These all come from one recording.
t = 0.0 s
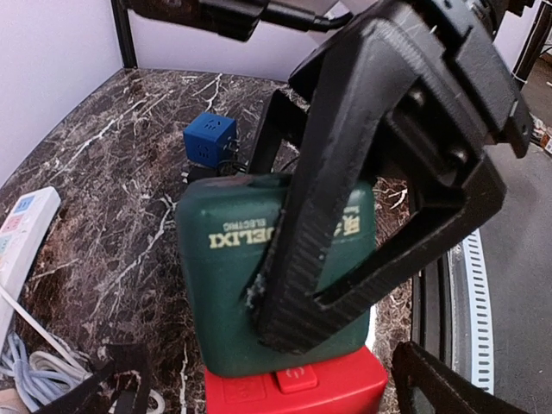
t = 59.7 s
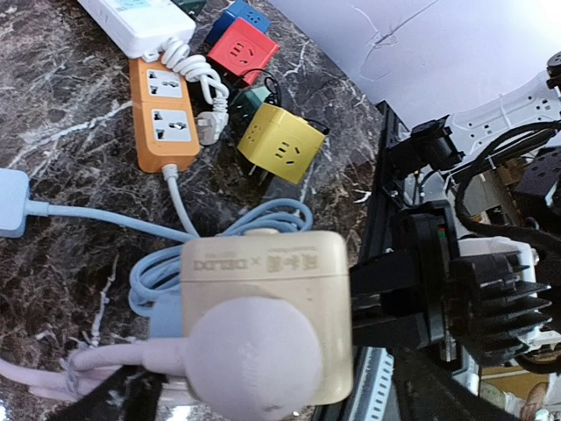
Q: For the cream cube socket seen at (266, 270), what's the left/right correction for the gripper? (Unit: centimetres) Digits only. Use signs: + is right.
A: -0.5
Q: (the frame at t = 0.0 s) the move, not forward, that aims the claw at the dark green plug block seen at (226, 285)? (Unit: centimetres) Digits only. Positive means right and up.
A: [-1.3, +4.0]
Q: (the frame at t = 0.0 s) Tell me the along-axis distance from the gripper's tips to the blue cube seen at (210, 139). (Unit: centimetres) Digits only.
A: 34.0
